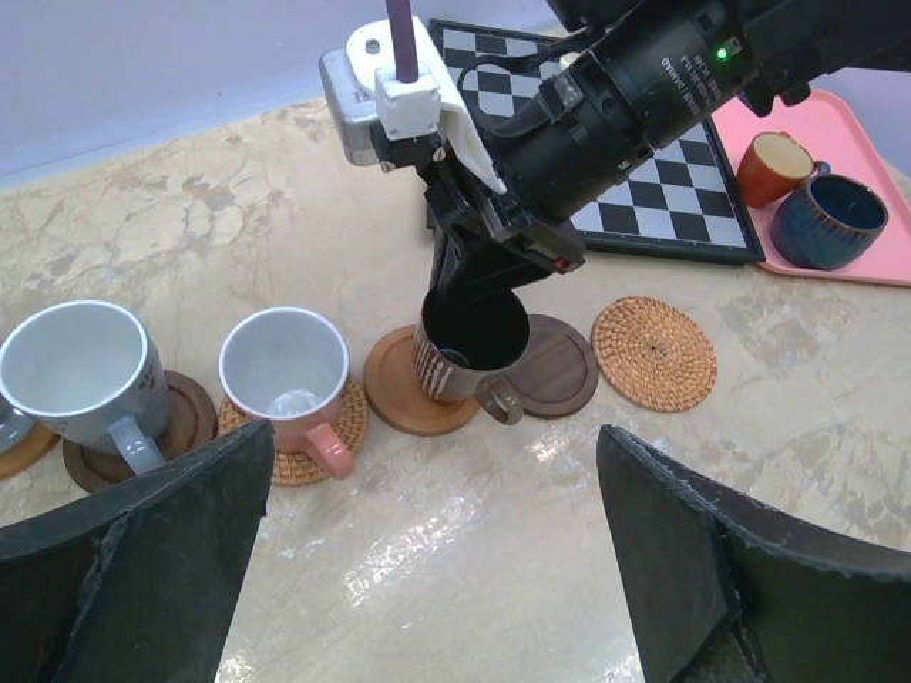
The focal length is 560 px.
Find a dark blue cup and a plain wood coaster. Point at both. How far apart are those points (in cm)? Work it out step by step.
Dark blue cup: pixel (833, 216), depth ≈ 53.0 cm
Plain wood coaster: pixel (396, 397), depth ≈ 39.5 cm
Gap in the image plane ≈ 43.5 cm
Depth gap = 53.0 − 39.5 = 13.5 cm
Distance = √(gap in the image plane² + depth gap²) = √(43.5² + 13.5²) = 45.5 cm
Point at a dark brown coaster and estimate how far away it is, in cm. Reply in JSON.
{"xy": [96, 470], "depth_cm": 33.8}
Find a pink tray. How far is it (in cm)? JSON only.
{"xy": [823, 124], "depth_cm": 67.7}
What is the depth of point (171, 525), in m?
0.094
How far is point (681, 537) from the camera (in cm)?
9.4
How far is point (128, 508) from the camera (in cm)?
8.6
